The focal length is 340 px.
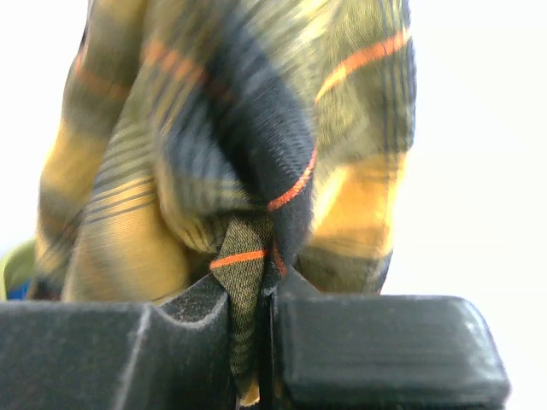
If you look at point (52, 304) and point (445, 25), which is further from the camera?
point (445, 25)

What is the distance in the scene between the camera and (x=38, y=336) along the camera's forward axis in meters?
0.03

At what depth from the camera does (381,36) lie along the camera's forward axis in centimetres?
10.6

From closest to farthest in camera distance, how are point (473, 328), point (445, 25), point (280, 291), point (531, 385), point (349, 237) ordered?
1. point (473, 328)
2. point (280, 291)
3. point (349, 237)
4. point (531, 385)
5. point (445, 25)

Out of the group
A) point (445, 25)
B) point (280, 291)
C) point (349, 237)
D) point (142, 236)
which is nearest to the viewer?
point (280, 291)

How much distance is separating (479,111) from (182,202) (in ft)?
1.96

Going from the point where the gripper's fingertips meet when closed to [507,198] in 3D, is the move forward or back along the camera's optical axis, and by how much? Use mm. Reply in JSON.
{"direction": "forward", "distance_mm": 363}

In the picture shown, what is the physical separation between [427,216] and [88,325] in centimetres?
63.2

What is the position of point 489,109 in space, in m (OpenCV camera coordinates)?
(0.347, -0.159, 0.537)

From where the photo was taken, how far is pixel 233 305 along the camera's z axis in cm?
8.6

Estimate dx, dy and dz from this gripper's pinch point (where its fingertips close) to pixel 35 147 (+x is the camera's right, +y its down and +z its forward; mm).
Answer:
(-287, -92, 261)

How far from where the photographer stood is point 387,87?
0.12 m

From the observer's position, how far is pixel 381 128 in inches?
4.84

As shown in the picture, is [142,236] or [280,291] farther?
[142,236]

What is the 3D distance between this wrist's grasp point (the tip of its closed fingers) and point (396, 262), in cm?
54.3

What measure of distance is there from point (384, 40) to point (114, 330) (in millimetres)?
112

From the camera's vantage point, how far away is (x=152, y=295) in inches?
4.41

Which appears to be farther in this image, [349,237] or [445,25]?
[445,25]

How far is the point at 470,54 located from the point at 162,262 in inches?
25.22

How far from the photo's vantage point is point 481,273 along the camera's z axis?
53.3cm

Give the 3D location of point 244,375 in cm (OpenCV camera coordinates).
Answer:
(-0.8, 4.6, 9.1)

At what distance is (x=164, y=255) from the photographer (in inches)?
4.34

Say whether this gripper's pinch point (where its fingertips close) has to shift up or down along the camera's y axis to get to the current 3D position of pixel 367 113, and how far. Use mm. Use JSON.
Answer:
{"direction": "up", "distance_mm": 51}

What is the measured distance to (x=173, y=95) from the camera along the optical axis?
3.75 inches

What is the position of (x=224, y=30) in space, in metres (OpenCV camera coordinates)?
(-0.013, -0.046, 0.086)

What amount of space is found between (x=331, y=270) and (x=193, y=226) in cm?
6.7

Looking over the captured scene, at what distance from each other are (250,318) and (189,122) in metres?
0.06
